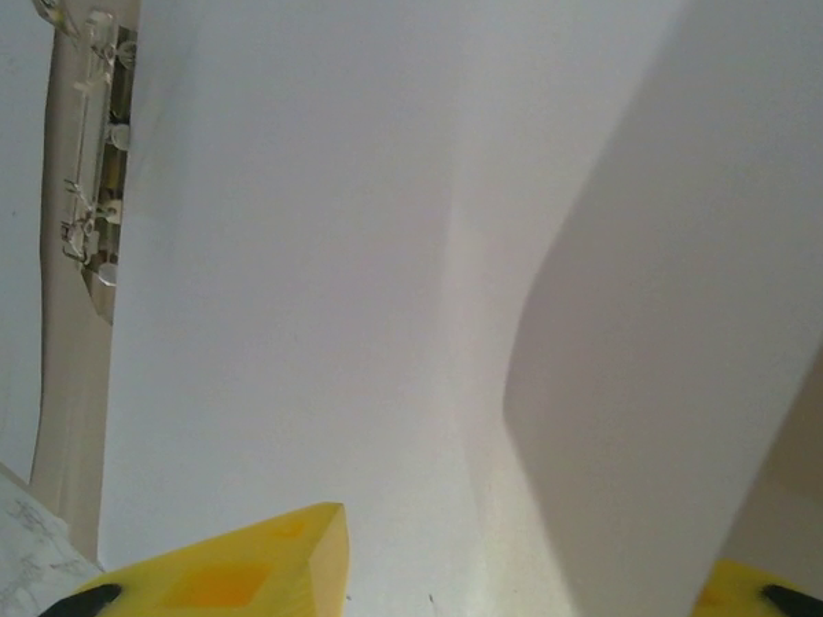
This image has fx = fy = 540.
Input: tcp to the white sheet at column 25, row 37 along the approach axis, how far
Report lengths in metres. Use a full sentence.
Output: The white sheet at column 25, row 37 lies ahead of the gripper tips, along the gripper axis, by 0.156 metres.
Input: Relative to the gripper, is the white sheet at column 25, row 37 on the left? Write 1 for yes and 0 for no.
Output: 1
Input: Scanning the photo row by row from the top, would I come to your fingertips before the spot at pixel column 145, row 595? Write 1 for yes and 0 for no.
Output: 1.
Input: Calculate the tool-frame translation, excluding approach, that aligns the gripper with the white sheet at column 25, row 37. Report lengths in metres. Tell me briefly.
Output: Move the gripper 0.157 metres left and 0.085 metres up.
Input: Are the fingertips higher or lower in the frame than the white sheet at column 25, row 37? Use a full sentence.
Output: In the frame, the fingertips appear lower than the white sheet at column 25, row 37.
